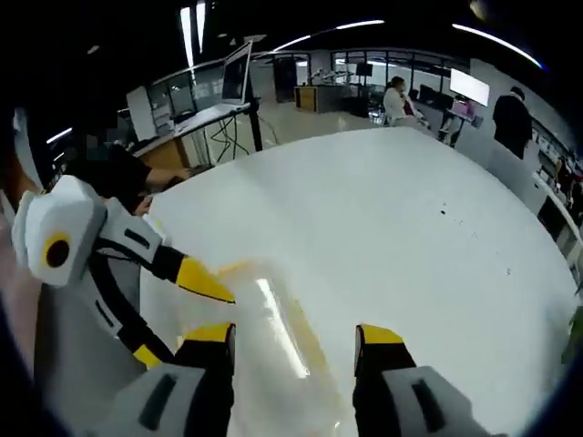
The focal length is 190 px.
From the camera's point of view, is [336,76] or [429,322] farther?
[336,76]

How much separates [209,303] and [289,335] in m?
0.12

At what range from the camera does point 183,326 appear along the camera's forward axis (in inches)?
8.31

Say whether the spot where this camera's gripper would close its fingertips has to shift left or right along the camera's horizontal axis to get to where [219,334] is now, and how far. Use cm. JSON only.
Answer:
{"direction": "left", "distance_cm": 5.0}

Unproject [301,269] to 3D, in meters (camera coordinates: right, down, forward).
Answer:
(0.012, 0.053, 0.266)

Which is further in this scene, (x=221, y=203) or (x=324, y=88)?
(x=324, y=88)

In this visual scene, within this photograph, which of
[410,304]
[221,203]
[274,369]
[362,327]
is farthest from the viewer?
[221,203]

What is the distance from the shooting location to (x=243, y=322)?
216 mm

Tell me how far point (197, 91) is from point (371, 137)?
4.29m

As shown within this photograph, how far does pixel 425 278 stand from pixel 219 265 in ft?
1.04

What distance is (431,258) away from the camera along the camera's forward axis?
0.816ft

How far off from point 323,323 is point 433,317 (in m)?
0.15

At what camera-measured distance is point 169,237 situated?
33.7 centimetres

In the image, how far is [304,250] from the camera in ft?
0.94

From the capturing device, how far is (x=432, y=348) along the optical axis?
15.8 centimetres

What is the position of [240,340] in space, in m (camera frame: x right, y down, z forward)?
(-0.063, 0.133, 0.199)

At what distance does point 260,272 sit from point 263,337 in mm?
94

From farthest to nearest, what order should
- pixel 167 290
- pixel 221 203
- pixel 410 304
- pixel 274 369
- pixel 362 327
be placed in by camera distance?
pixel 221 203 > pixel 167 290 > pixel 410 304 > pixel 274 369 > pixel 362 327

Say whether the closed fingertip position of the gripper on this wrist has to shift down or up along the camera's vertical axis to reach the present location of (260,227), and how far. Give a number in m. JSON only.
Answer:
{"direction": "up", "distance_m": 0.062}

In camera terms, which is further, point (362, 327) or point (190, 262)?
point (190, 262)

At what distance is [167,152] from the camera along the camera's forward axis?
1.42 metres

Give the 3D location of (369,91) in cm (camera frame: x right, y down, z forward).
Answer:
(159.2, -290.1, 297.2)

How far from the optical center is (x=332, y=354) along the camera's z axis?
181 millimetres

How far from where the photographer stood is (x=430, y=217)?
30.9cm

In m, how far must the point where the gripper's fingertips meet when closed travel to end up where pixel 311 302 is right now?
0.11

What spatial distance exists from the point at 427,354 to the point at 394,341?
0.546 ft

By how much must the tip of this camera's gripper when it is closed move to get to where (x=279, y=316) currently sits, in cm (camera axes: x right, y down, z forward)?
(-2.8, 5.0, 9.2)
